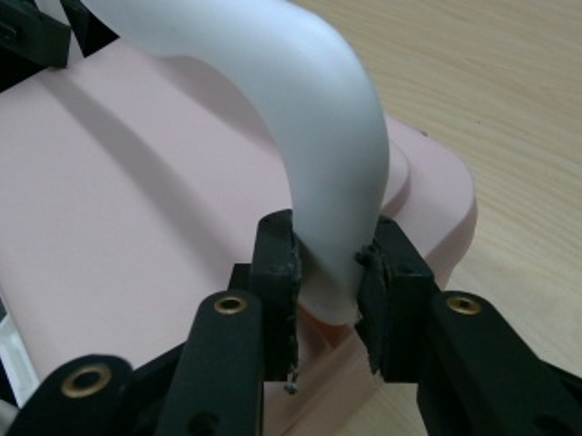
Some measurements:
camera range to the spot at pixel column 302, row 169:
0.080 meters
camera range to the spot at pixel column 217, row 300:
0.069 meters
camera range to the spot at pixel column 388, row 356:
0.076 meters
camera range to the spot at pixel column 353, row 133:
0.073 meters
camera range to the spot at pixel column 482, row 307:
0.069 meters
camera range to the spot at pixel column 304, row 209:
0.086 meters
